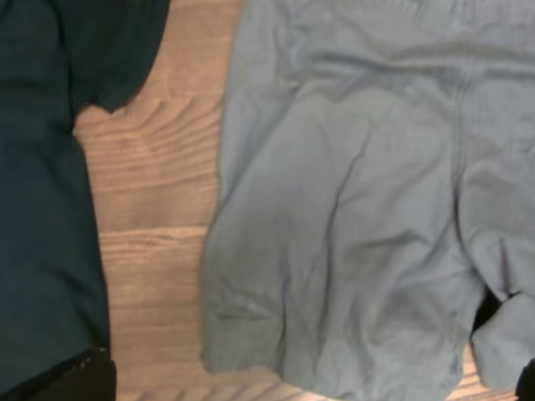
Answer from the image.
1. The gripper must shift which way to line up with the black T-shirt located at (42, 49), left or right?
left
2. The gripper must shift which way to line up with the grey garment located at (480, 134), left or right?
right
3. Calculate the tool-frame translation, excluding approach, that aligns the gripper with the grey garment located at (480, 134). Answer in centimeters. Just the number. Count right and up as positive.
15.6, -3.4
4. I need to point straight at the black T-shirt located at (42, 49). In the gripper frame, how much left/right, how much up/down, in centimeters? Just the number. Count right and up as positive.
-25.5, 4.4
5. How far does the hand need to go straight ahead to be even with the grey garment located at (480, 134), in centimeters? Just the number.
34.0
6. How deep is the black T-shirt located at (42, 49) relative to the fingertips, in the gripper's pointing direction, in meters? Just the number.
0.347
